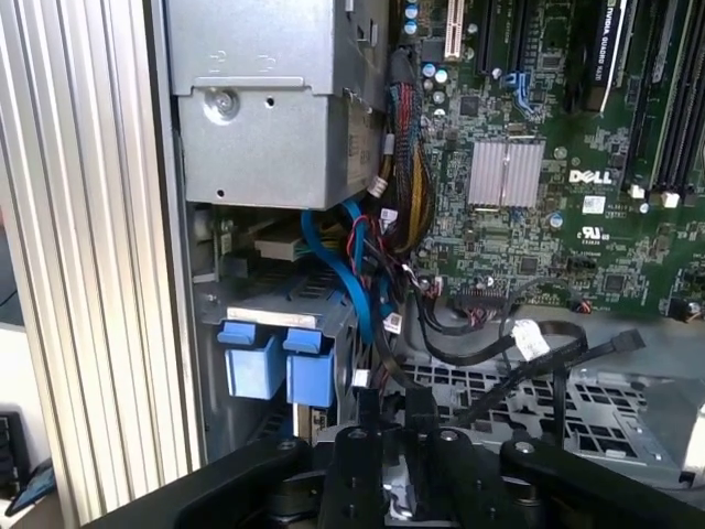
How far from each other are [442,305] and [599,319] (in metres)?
0.114

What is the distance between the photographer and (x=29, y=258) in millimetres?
423

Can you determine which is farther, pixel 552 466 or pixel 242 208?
pixel 242 208

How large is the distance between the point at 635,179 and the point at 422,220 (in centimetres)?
14.0

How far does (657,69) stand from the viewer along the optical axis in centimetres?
24.5

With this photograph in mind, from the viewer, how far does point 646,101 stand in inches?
10.10

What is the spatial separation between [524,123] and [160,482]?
0.494 m

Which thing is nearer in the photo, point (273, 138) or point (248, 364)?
point (273, 138)

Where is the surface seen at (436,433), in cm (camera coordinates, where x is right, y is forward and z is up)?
(2.3, 11.7, -4.4)

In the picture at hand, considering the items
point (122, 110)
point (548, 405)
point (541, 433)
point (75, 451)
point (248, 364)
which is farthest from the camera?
point (75, 451)

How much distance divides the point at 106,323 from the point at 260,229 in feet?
0.874

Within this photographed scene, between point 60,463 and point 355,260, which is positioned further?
point 60,463

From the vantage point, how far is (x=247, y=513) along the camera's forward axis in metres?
0.100

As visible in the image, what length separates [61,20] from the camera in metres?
0.352

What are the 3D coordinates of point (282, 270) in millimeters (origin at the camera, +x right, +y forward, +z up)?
(-43, 266, 0)

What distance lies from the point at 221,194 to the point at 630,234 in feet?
0.860

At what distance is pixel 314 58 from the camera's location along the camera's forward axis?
159 mm

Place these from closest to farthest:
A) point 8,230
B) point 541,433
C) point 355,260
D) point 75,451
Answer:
point 355,260 < point 541,433 < point 8,230 < point 75,451

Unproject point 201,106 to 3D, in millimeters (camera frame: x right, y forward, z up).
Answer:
(-61, 173, 65)

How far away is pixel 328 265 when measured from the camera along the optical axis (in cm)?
26.7

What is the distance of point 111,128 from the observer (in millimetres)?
366

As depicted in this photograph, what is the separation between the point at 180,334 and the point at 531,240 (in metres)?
0.233

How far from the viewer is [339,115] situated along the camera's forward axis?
0.181m
